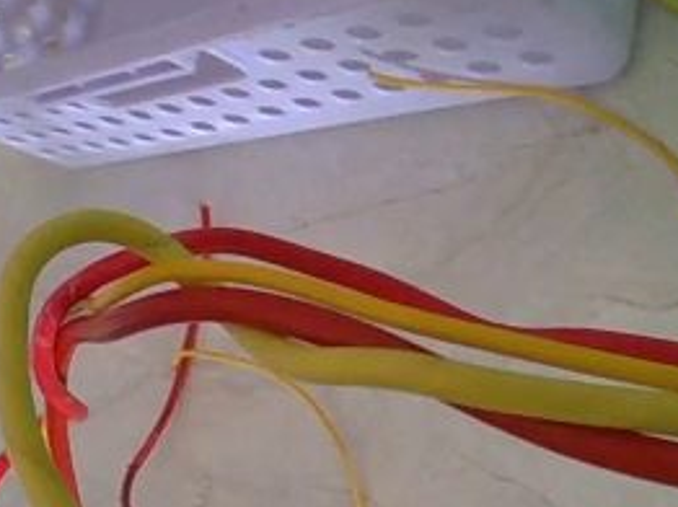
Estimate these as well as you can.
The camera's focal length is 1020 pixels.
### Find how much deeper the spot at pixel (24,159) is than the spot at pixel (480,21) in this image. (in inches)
8.1

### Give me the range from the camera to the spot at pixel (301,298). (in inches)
3.8

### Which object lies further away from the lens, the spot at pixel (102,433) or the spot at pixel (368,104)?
spot at pixel (102,433)

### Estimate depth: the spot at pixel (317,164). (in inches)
13.0

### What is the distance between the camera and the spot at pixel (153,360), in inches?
13.8

